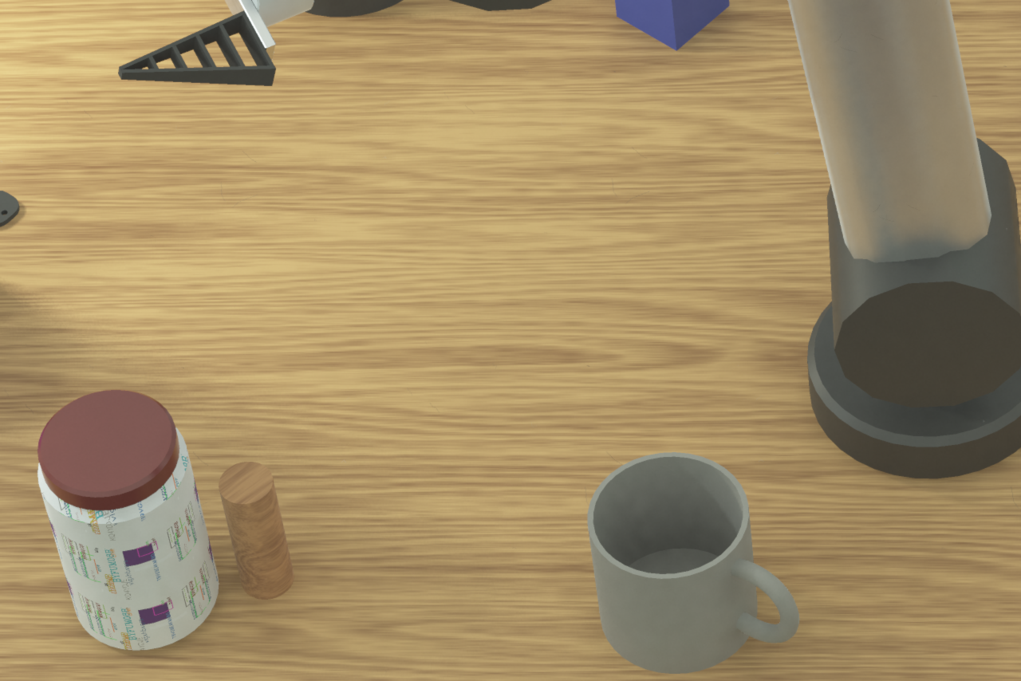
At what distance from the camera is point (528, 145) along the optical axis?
2523 millimetres

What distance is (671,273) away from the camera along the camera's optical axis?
2.444 metres

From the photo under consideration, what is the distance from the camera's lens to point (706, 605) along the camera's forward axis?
2219mm

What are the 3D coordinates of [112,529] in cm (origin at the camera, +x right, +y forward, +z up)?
(-20.6, 221.8, -9.8)

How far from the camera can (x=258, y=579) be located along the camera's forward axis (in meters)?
2.304

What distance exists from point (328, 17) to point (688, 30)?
22.4 cm

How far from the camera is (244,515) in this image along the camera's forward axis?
7.425ft

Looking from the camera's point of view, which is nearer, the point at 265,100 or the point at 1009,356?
the point at 1009,356

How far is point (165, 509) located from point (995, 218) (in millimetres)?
464

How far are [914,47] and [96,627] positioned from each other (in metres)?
0.544

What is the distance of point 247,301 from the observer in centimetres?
246.3

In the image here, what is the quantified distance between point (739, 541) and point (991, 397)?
192 millimetres

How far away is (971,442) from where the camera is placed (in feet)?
7.555

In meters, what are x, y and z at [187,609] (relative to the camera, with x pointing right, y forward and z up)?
(-0.172, 2.286, -0.144)

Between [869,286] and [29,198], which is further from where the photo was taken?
[29,198]

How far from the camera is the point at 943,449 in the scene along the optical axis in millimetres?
2303
